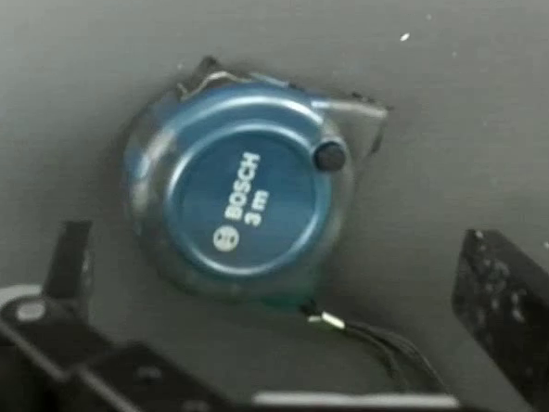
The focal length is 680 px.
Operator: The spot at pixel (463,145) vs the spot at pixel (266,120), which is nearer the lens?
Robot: spot at pixel (266,120)
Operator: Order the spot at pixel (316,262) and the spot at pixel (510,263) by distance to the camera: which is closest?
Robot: spot at pixel (510,263)
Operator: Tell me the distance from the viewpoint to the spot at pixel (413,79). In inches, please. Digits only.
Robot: 8.3
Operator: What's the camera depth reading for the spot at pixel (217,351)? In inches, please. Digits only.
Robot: 8.9
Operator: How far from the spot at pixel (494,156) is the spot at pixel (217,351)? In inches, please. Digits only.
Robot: 4.2
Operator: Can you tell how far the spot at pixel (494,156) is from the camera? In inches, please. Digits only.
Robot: 8.9
